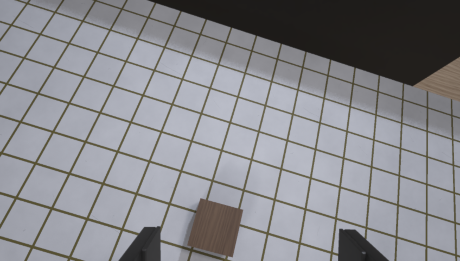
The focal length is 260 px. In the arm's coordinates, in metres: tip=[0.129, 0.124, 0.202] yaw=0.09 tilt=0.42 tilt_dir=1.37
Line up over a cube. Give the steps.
Cube: at (215, 228)
Going straight down, the gripper lands at: (215, 234)
Error right in the image ~ 0.001 m
Error up in the image ~ 0.007 m
Image right, in the arm's axes = (cos(yaw), sin(yaw)) = (cos(0.09), sin(0.09)) = (0.996, 0.090)
Image up, in the arm's axes = (-sin(yaw), cos(yaw)) = (-0.090, 0.996)
Move = error right * image right + error up * image up = 0.001 * (0.996, 0.090) + 0.007 * (-0.090, 0.996) = (0.000, 0.007) m
Goal = tip + move = (0.129, 0.124) + (0.000, 0.007) = (0.129, 0.131) m
Length of the move = sqrt(0.000**2 + 0.007**2) = 0.007 m
Lined up to begin with (within 0.02 m)? 0.007 < 0.02, so yes
